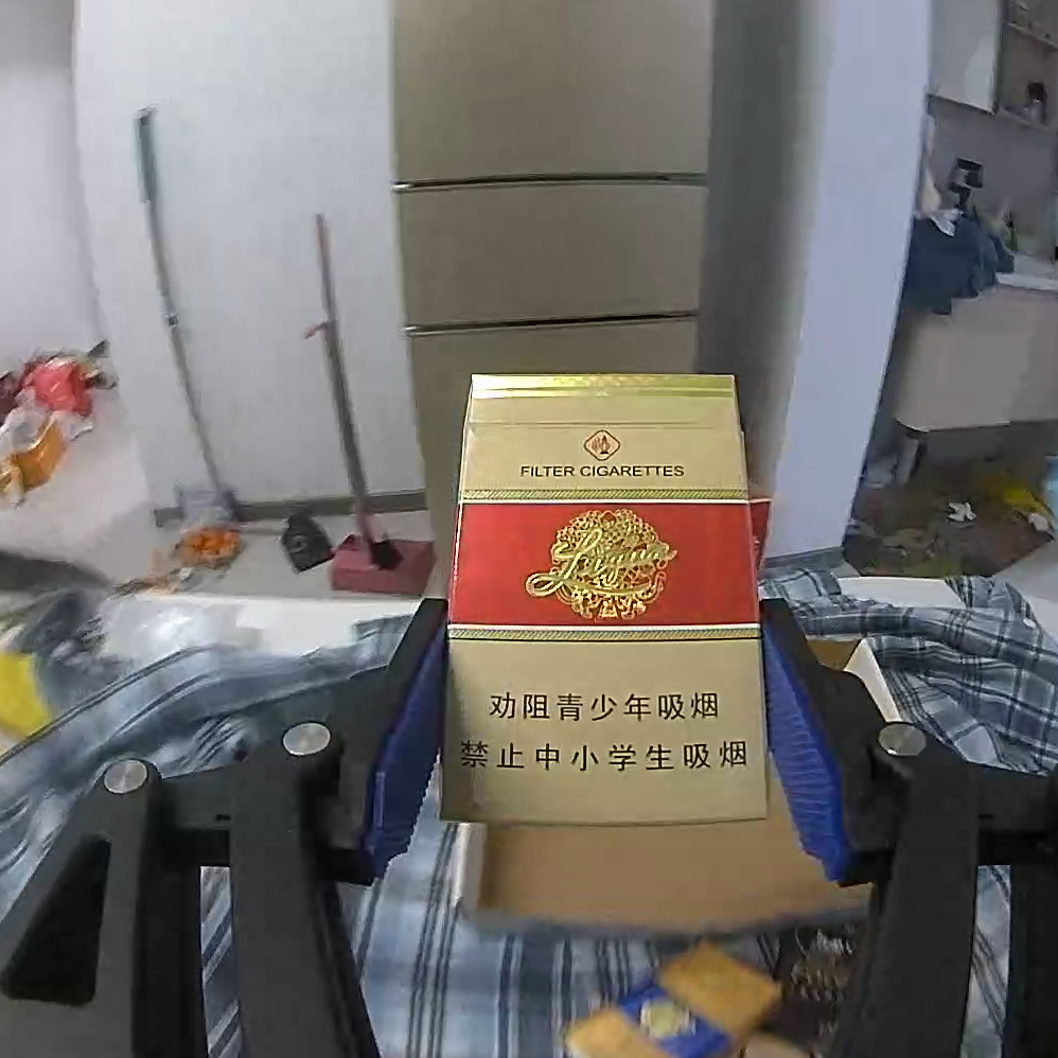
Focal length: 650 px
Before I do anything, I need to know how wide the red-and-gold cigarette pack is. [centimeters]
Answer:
5.3 centimetres
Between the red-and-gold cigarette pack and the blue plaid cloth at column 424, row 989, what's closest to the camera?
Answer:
the red-and-gold cigarette pack
